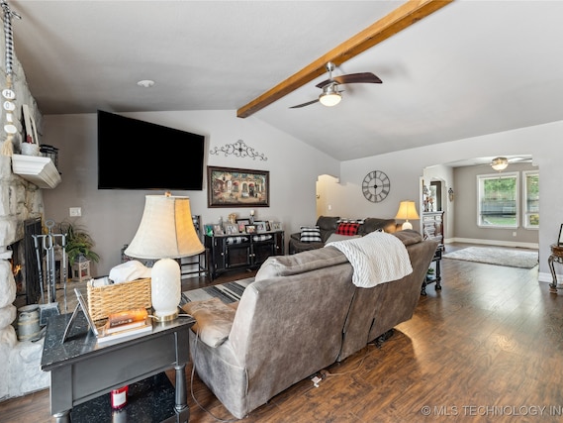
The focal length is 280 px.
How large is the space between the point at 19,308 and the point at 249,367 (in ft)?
6.46

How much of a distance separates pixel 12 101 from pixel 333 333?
2795mm

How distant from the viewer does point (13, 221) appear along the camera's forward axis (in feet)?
6.46

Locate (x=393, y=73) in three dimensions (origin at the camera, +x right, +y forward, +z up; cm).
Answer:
(146, 358, 179)

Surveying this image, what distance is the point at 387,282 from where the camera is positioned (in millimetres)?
2106

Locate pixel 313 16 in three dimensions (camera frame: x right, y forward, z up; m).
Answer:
(0.29, 2.50, 1.76)

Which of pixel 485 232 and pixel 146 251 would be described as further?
pixel 485 232

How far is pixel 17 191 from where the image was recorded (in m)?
2.18

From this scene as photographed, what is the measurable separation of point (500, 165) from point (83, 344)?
6.90m

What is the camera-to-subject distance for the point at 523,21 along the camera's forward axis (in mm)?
2528

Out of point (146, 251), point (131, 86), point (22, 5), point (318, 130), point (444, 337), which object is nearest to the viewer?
point (146, 251)

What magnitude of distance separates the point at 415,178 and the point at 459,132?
4.25ft

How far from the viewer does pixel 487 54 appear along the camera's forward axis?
9.81 ft

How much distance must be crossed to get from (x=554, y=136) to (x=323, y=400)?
5.23m

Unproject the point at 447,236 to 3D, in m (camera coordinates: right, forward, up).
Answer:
(5.23, 8.61, -0.78)

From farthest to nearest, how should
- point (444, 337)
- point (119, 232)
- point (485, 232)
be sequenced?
point (485, 232)
point (119, 232)
point (444, 337)

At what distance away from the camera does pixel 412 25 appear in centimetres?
269

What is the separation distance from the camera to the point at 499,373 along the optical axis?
2030 mm

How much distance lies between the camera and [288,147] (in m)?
6.24

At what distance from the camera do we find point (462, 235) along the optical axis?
8.66 m

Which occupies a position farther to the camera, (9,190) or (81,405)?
(9,190)

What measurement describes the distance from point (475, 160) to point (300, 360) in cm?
772

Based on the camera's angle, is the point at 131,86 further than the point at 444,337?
Yes
